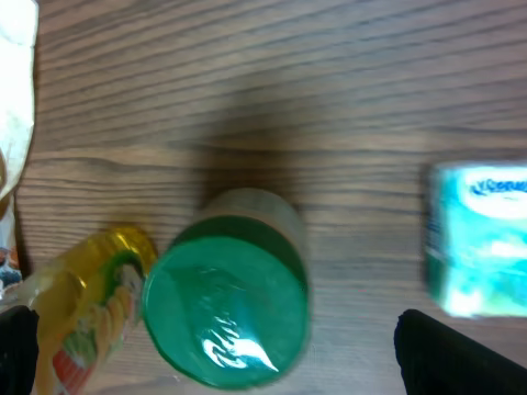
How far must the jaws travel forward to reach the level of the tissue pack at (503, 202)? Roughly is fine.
Still 72 mm.
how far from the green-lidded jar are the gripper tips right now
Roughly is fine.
Approximately 30 mm.
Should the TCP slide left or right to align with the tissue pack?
From what I can see, right.
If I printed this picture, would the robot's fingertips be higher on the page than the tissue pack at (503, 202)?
No.
